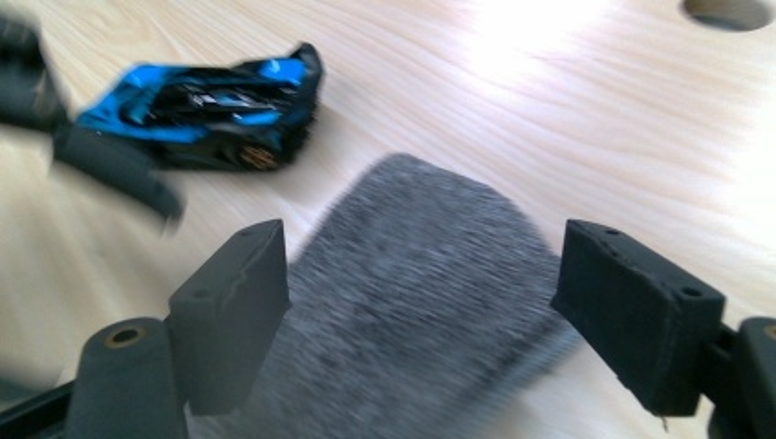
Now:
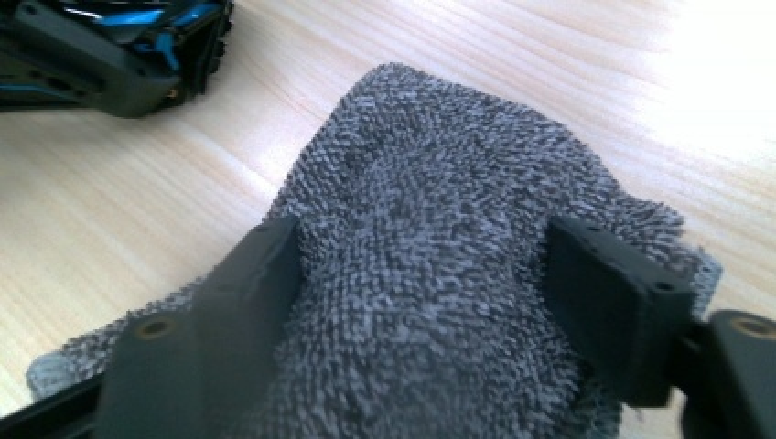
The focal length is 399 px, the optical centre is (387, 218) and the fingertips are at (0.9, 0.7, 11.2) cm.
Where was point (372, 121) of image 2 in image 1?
[379, 191]
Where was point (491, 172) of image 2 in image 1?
[449, 224]
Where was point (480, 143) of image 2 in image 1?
[447, 207]
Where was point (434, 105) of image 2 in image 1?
[422, 182]
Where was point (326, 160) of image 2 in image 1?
[347, 214]
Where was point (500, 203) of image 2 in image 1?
[452, 241]
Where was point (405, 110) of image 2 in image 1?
[402, 185]
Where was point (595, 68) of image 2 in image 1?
[562, 160]
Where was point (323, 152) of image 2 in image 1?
[345, 209]
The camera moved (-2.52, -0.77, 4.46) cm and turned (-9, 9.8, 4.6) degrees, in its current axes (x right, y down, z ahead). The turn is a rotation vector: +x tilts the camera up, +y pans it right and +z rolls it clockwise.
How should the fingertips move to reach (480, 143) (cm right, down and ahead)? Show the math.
Match in image 1: (447, 207)
Lens distortion: small
Without the rotation = (447, 207) rotated by (9, -9.8, -4.6) degrees = (375, 142)
Parallax in x = 375 − 480 = -105 px
Pixels from centre = 375 − 387 = -12 px
Depth = (focal length × move right − pixels from centre × move ahead) ÷ parallax = (399 × (-2.52) − (-12) × 4.46) ÷ (-105) = (-1005.48 − (-53.52)) ÷ (-105) = -951.96 ÷ (-105) = 9.1 cm
Right of the camera = (x − centre x) × depth ÷ focal length = (480 − 387) × 9.1 ÷ 399 = 2.1 cm
Down from the camera = (y − centre y) × depth ÷ focal length = (143 − 218) × 9.1 ÷ 399 = -1.7 cm
Offset = (right, down, depth) − fingertips = (2.1, -1.7, 9.1) − (0.9, 0.7, 11.2) = (1.2, -2.4, -2.1) cm
Between the fingers? no
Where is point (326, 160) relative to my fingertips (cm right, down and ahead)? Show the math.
Match in image 1: (347, 214)
Lens distortion: small
Without the rotation = (347, 214) rotated by (9, -9.8, -4.6) degrees = (272, 156)
Parallax in x = 272 − 326 = -54 px
Pixels from centre = 272 − 387 = -115 px
Depth = (focal length × move right − pixels from centre × move ahead) ÷ parallax = (399 × (-2.52) − (-115) × 4.46) ÷ (-54) = (-1005.48 − (-512.9)) ÷ (-54) = -492.58 ÷ (-54) = 9.1 cm
Right of the camera = (x − centre x) × depth ÷ focal length = (326 − 387) × 9.1 ÷ 399 = -1.4 cm
Down from the camera = (y − centre y) × depth ÷ focal length = (160 − 218) × 9.1 ÷ 399 = -1.3 cm
Offset = (right, down, depth) − fingertips = (-1.4, -1.3, 9.1) − (0.9, 0.7, 11.2) = (-2.3, -2.0, -2.1) cm
Between the fingers? no
